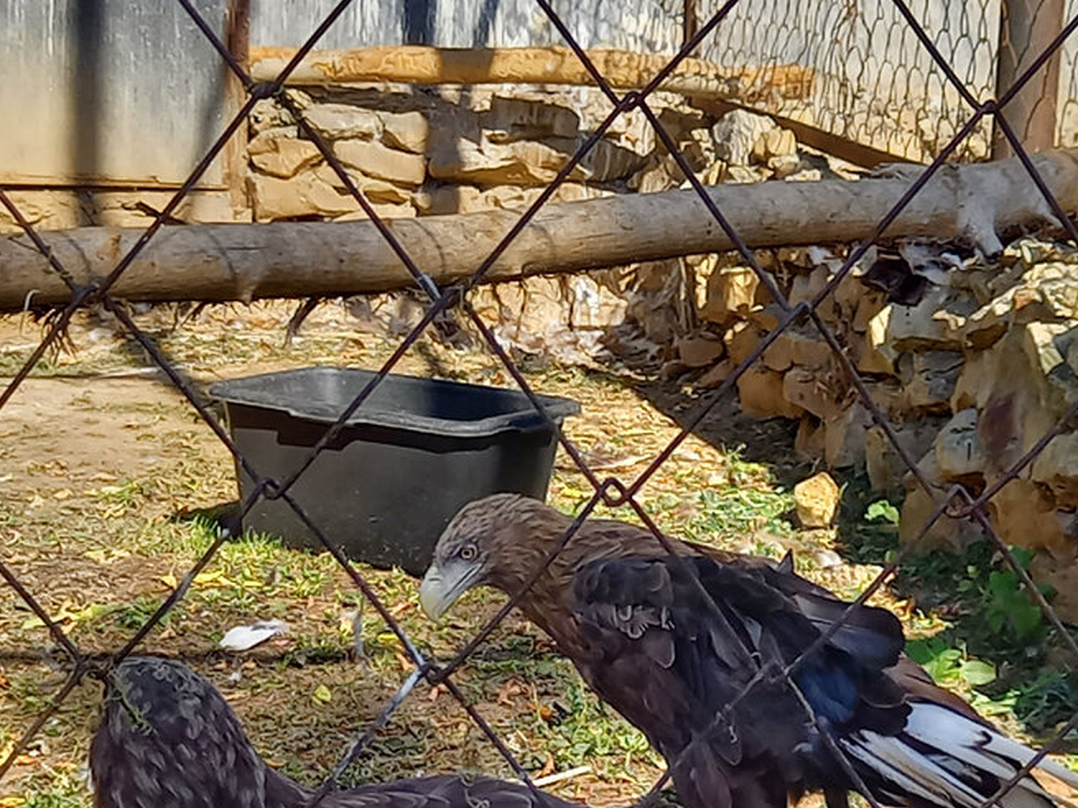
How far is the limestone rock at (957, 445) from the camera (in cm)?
576.6
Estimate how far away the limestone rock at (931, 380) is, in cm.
617.2
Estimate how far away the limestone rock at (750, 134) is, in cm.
813.3
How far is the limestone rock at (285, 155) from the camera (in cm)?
936.7
